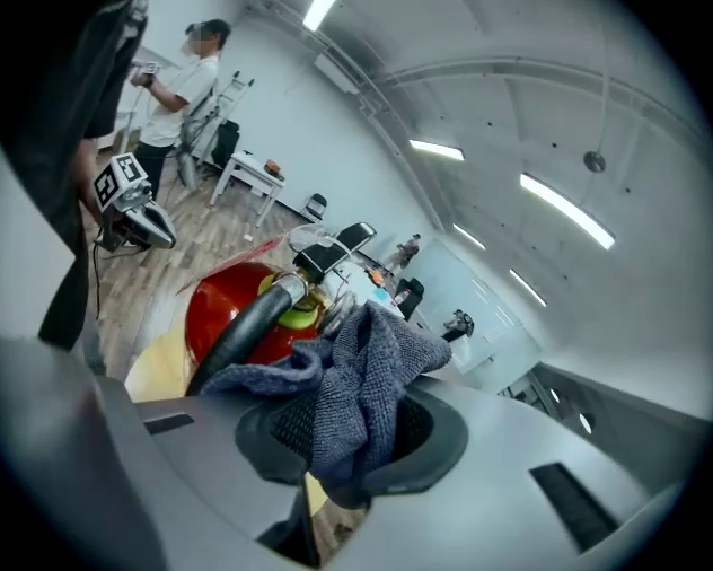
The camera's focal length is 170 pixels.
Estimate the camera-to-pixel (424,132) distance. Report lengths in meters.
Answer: Around 3.07 metres
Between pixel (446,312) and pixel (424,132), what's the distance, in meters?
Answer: Around 5.21 metres
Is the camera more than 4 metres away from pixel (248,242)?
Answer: No
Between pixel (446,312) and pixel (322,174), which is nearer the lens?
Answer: Pixel (322,174)
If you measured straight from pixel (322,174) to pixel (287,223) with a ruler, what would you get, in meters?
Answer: Around 1.54 metres
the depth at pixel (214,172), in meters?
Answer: Around 2.42 metres
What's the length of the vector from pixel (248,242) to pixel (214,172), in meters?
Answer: Around 2.23 metres
